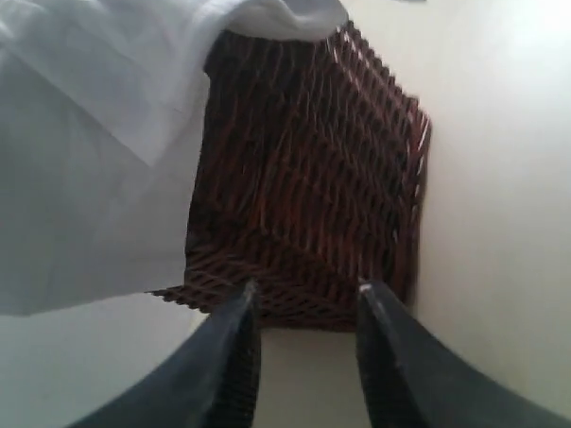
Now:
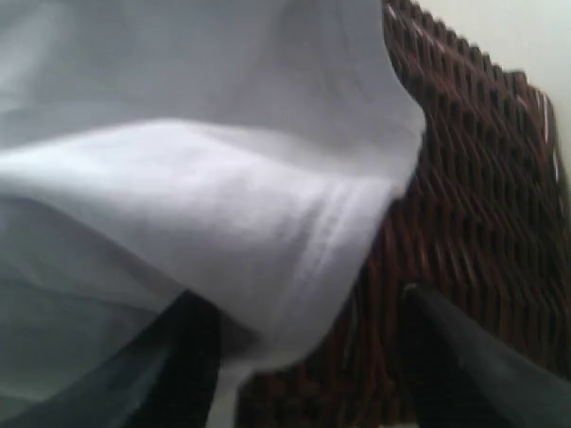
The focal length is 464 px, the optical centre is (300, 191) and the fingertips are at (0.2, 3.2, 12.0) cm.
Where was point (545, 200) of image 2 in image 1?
[404, 182]
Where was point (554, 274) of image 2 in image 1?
[397, 228]
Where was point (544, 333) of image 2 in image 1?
[378, 258]
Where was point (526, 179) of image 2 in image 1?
[395, 164]
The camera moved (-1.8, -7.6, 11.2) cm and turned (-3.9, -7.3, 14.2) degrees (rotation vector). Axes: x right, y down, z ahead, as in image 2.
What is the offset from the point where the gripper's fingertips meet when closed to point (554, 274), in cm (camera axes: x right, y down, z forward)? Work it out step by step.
Match in image 1: (397, 228)
Lens distortion: small
Corrected for the turn = (397, 228) rotated by (3.9, 7.3, -14.2) degrees = (462, 164)
Disparity in y = 164 - 274 = -110 px
Pixels from centre = 164 - 191 = -27 px
Depth = (focal length × move down - pixels from centre × move ahead) / disparity = (464 × (-7.6) - (-27) × 11.2) / (-110) = (-3526.4 - (-302.4)) / (-110) = -3224 / (-110) = 29.3 cm
Right of the camera ≈ 15.8 cm
Down from the camera ≈ 5.2 cm
Offset = (right, down, depth) - fingertips = (15.8, 5.2, 29.3) - (0.2, 3.2, 12.0) = (15.6, 2.0, 17.3) cm
Would closing now pinch that exact spot? no
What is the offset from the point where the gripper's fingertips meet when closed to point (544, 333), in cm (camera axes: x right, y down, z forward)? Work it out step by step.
Match in image 1: (378, 258)
Lens distortion: small
Corrected for the turn = (378, 258) rotated by (3.9, 7.3, -14.2) degrees = (450, 199)
Disparity in y = 199 - 333 = -134 px
Pixels from centre = 199 - 191 = 8 px
Depth = (focal length × move down - pixels from centre × move ahead) / disparity = (464 × (-7.6) - 8 × 11.2) / (-134) = (-3526.4 - 89.6) / (-134) = -3616 / (-134) = 27.0 cm
Right of the camera ≈ 14.0 cm
Down from the camera ≈ 8.1 cm
Offset = (right, down, depth) - fingertips = (14.0, 8.1, 27.0) - (0.2, 3.2, 12.0) = (13.8, 4.9, 15.0) cm
Would closing now pinch that exact spot? no
